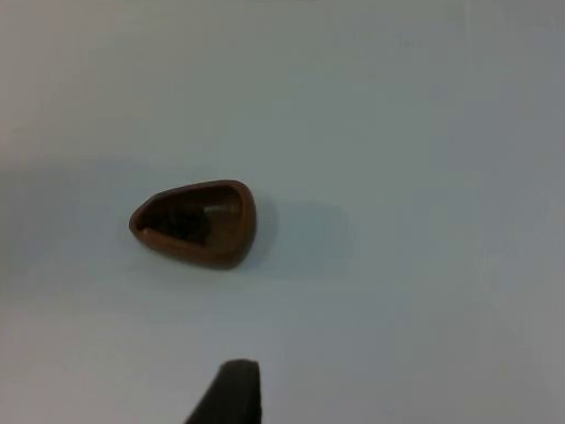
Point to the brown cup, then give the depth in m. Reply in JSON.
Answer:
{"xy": [195, 223], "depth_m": 0.497}

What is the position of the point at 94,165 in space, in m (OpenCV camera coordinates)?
(-0.158, -0.039, 0.566)

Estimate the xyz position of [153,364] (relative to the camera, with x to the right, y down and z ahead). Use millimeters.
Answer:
(-84, 100, 436)

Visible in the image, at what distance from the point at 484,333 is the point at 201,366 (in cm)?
18.6

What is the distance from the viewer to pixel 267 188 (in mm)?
535

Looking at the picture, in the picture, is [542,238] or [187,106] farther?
[187,106]

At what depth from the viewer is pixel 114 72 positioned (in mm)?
652

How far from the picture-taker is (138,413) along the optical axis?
41.4cm

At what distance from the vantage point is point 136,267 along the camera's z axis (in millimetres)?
491

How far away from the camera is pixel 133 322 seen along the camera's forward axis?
18.04 inches

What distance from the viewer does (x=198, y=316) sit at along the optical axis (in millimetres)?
458

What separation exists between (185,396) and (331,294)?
120mm

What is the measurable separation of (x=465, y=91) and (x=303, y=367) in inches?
12.17

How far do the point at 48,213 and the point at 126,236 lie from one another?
0.071 m

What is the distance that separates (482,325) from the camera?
1.438ft

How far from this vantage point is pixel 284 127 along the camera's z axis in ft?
1.912

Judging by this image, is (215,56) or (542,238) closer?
(542,238)

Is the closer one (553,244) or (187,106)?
(553,244)
